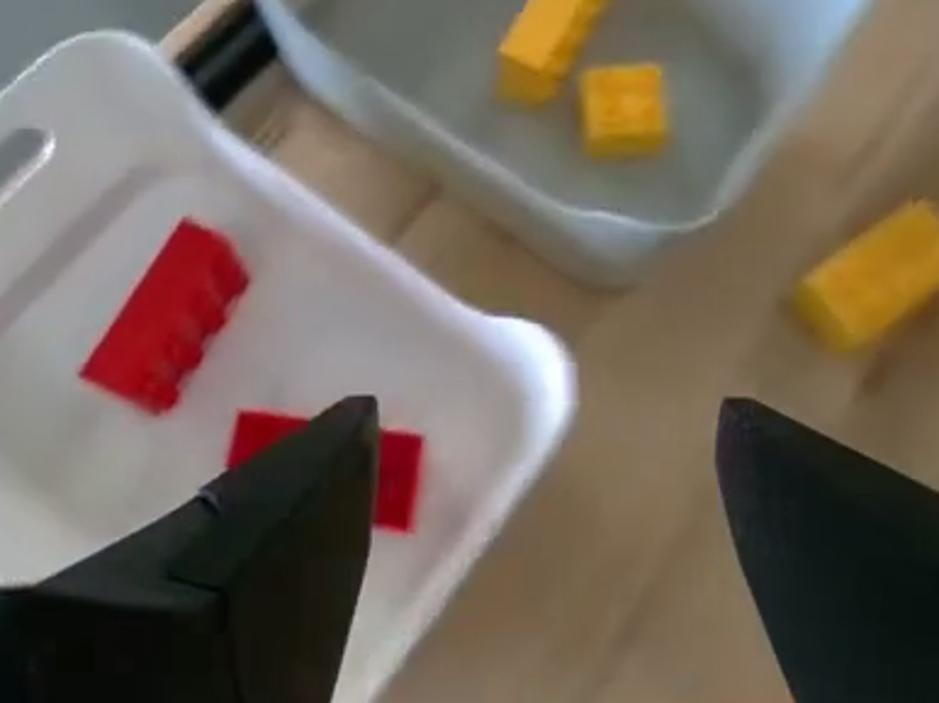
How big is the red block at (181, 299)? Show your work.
Actual span ~ 6.2 cm
Opposite edges: (122, 396), (220, 236)
Apparent span = sqrt((220 - 122)**2 + (396 - 236)**2) = 188 px
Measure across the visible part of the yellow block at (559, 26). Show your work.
Actual span ~ 2.7 cm
Opposite edges: (527, 7), (584, 40)
Apparent span = sqrt((584 - 527)**2 + (40 - 7)**2) = 66 px
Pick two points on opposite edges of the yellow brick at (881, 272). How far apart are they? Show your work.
Actual span ~ 3.4 cm
Opposite edges: (856, 237), (911, 312)
Apparent span = sqrt((911 - 856)**2 + (312 - 237)**2) = 93 px
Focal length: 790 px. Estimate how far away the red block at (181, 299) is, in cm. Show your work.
Depth = focal length * actual span / apparent span = 790 * 6.2 / 188 = 26.1 cm
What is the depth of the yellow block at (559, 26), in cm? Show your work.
Depth = focal length * actual span / apparent span = 790 * 2.7 / 66 = 32.3 cm
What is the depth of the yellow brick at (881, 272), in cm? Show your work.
Depth = focal length * actual span / apparent span = 790 * 3.4 / 93 = 28.9 cm
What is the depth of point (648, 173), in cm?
32.4
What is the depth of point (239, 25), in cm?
32.8
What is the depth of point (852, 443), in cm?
29.6
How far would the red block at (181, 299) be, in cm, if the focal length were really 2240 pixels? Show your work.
Depth = focal length * actual span / apparent span = 2240 * 6.2 / 188 = 73.9 cm
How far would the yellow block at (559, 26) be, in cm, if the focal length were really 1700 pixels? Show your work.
Depth = focal length * actual span / apparent span = 1700 * 2.7 / 66 = 69.5 cm
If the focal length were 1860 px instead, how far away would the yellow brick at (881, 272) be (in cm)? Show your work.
Depth = focal length * actual span / apparent span = 1860 * 3.4 / 93 = 68.0 cm
